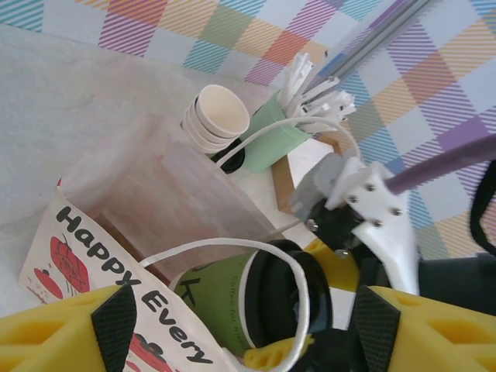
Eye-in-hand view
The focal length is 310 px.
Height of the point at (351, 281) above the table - 299 mm
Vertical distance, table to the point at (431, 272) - 374 mm
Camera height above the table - 448 mm
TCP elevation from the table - 367 mm
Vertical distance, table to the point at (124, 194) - 120 mm
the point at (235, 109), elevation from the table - 148 mm
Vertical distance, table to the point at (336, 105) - 221 mm
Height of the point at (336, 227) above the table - 365 mm
